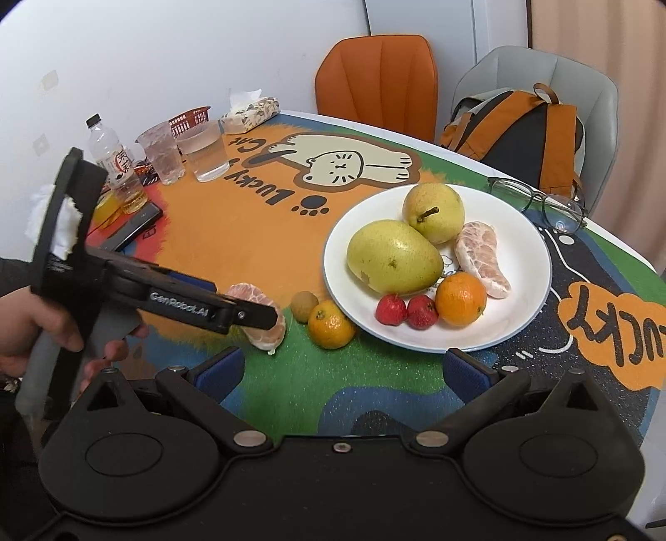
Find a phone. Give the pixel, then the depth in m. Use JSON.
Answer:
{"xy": [133, 226], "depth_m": 0.459}

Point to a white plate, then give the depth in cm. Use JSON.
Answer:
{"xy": [531, 253], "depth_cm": 24.6}

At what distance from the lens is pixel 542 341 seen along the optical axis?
8.68 inches

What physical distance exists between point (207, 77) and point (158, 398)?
3.421 feet

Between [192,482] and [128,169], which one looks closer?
[192,482]

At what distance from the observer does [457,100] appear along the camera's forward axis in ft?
2.298

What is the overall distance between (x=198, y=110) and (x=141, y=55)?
0.286 metres

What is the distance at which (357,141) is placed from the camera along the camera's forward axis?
534 millimetres

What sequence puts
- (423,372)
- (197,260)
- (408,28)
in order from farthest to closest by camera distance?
(408,28)
(197,260)
(423,372)

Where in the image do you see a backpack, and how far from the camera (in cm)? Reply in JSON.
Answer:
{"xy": [525, 132], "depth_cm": 52.5}

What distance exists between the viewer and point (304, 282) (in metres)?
0.313

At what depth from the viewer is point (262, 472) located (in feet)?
0.150

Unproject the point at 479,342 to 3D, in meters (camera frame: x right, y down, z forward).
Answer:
(0.095, 0.047, 0.197)

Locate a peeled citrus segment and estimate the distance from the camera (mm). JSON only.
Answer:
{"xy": [483, 257], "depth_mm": 264}

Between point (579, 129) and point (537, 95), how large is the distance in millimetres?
137

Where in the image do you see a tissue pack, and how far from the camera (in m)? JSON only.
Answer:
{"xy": [250, 110], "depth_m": 0.679}

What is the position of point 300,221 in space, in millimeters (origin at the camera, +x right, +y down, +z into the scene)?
(-52, -67, 386)

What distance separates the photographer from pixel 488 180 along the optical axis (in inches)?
14.22

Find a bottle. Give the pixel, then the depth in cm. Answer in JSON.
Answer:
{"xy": [117, 166], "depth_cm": 45.6}

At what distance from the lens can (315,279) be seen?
313 millimetres

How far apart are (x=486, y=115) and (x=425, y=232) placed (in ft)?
1.744

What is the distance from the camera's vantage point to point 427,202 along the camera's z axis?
0.841 feet

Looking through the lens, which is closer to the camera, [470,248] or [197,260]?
[470,248]
